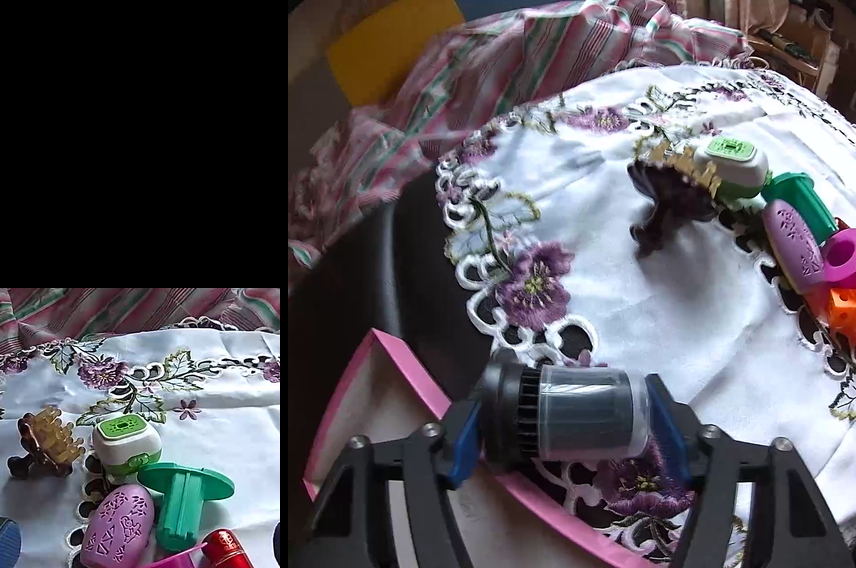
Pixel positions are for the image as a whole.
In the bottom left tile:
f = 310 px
The real width of the white-and-green box seen at <126, 443> is roughly 52 mm.
As far as I can tell, the brown comb seen at <48, 443> is 240 mm from the camera.
